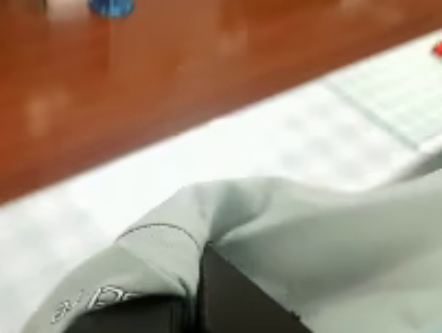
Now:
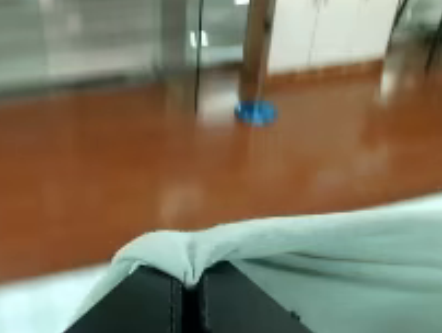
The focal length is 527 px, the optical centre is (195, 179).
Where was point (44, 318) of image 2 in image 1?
out of view
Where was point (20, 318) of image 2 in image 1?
out of view
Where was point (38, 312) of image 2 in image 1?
out of view
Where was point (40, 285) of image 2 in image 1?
out of view
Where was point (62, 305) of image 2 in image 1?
out of view
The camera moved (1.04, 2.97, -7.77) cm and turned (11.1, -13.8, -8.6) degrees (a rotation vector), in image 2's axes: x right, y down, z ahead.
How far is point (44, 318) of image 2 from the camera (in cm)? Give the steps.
In image 1: out of view, so can't triangulate
Depth by eye ≈ 82.8 cm
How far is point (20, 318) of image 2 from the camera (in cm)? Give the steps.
In image 1: out of view, so can't triangulate
Depth by eye ≈ 82.6 cm
